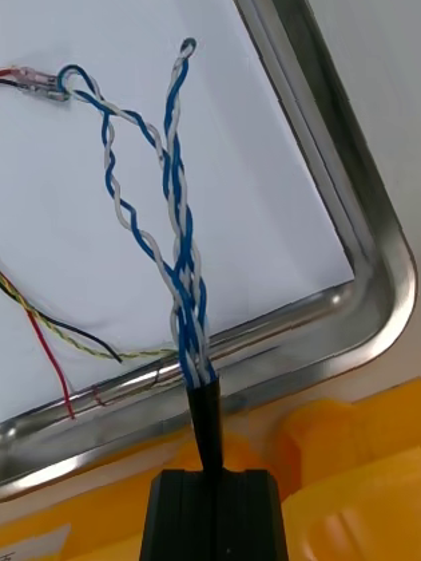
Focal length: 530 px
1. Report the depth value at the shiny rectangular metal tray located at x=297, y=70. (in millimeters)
198 millimeters
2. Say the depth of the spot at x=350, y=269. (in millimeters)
248 millimeters
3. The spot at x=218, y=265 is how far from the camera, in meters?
0.253 meters
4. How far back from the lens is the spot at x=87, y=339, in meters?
0.272 meters
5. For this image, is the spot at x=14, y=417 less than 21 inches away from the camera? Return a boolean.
True
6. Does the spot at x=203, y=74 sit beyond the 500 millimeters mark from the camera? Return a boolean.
False
